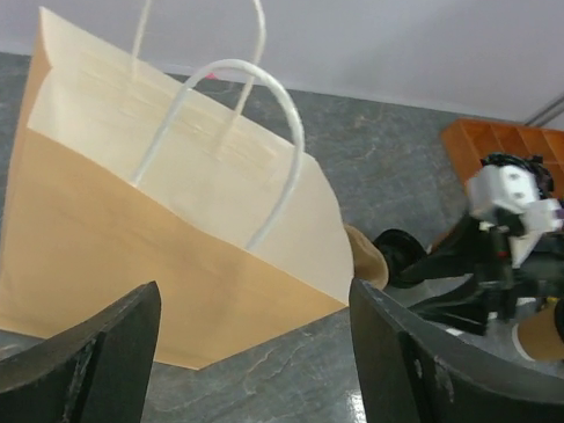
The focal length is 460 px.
The point at <460, 151> has a depth from the camera of 86cm.
The point at <532, 9> has a depth from the camera of 77cm.
The point at <138, 87> has a depth from the camera of 29cm.
The point at <206, 176> has a depth from the camera of 28cm.
The point at <43, 386> has a depth from the camera of 7cm.
The point at <214, 125> has a depth from the camera of 30cm.
